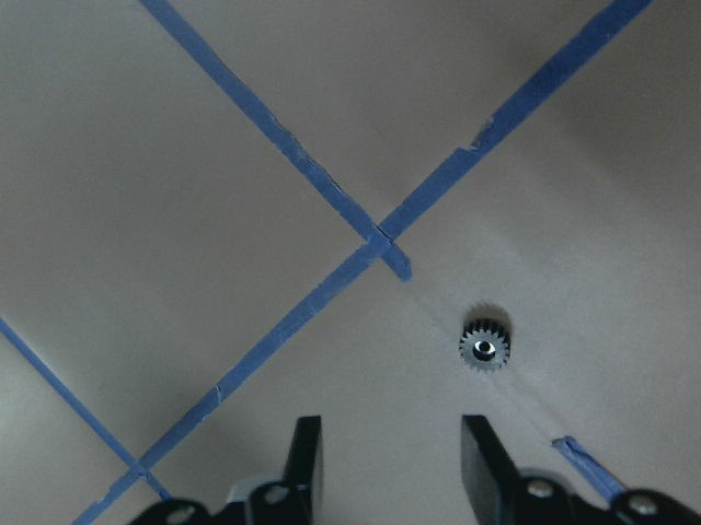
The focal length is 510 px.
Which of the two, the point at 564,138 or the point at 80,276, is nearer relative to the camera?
the point at 564,138

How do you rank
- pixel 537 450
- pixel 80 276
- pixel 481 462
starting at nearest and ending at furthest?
pixel 481 462 < pixel 537 450 < pixel 80 276

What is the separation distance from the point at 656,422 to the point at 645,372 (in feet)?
0.08

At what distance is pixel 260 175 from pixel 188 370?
0.425 ft

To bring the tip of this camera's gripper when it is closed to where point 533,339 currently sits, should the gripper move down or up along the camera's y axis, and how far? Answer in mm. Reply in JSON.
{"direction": "up", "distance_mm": 25}

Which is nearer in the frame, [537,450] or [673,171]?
[673,171]

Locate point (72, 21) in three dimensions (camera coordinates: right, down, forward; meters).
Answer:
(-0.139, -0.117, 0.247)

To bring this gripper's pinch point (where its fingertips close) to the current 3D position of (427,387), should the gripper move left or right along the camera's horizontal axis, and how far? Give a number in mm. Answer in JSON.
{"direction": "right", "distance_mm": 24}

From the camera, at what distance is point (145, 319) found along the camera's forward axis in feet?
0.96

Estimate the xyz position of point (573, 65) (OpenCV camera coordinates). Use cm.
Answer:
(7.9, -7.1, 18.5)

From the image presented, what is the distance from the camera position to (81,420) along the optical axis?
34.3cm

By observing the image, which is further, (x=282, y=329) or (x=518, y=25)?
(x=282, y=329)

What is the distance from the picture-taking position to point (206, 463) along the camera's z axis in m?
0.32

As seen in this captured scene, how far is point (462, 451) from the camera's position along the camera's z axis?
0.16m

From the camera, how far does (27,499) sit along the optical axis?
0.40m

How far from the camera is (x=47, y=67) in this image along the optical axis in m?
0.26

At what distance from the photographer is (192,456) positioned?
1.043 feet

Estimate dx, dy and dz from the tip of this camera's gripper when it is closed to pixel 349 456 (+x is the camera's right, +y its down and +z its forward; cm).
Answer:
(-1.5, 4.8, 11.7)

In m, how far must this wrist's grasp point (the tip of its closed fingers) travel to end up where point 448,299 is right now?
0.09

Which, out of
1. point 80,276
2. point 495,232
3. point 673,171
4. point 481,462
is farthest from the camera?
point 80,276

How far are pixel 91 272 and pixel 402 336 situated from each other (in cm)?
18.7

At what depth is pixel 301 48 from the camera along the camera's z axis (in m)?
0.21

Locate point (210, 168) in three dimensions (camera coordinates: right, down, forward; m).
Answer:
(-0.072, -0.044, 0.248)

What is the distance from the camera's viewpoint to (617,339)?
0.21 meters

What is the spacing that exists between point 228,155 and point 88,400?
20.7 cm

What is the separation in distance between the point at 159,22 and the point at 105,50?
0.116 feet

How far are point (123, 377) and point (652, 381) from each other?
290 millimetres
